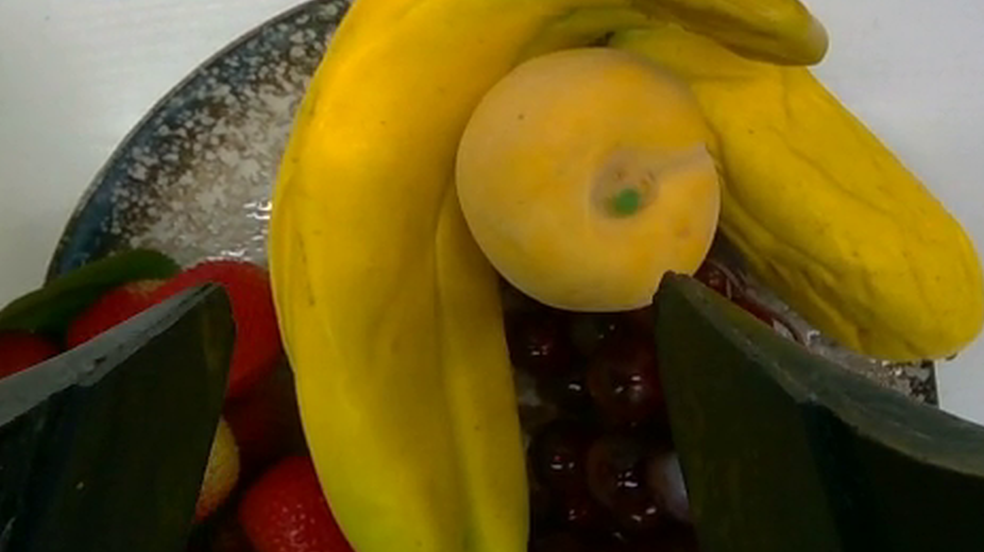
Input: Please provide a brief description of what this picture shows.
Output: The picture shows a speckled plate holding yellow bananas, a round yellow-orange fruit, red fruits and dark red grape-like fruits, with two dark gripper fingers reaching in from the lower edges.
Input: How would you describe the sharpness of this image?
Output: The image is somewhat soft, with limited fine detail.
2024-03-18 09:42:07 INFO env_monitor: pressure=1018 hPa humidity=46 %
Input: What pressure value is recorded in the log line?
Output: 1018 hPa
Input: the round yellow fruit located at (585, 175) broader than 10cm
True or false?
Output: false
